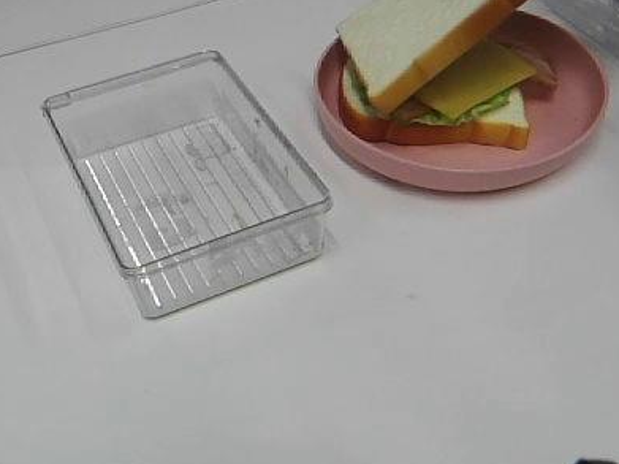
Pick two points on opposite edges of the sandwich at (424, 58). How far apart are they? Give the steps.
Physical span ≈ 14.8 cm
Opposite edges: (349, 58), (539, 58)
Apparent span = 539 − 349 = 190 px
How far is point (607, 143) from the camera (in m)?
0.564
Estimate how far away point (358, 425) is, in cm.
41.7
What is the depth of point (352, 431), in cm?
41.5
